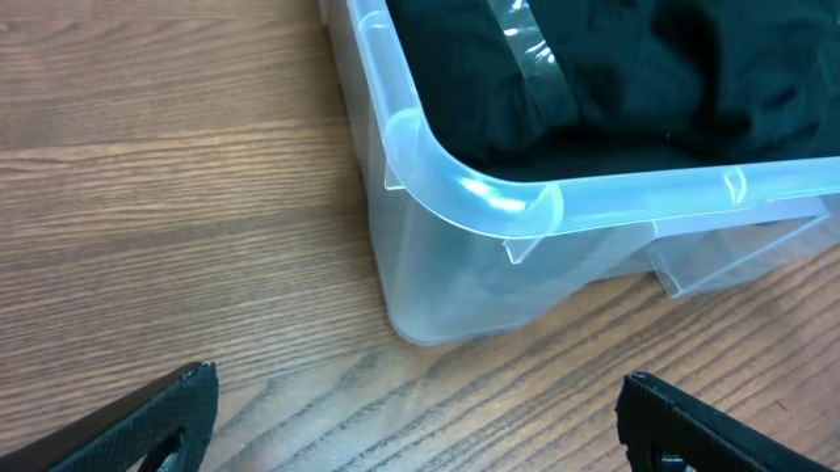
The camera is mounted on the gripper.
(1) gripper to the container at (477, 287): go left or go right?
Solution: right
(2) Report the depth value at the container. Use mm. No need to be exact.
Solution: 154 millimetres
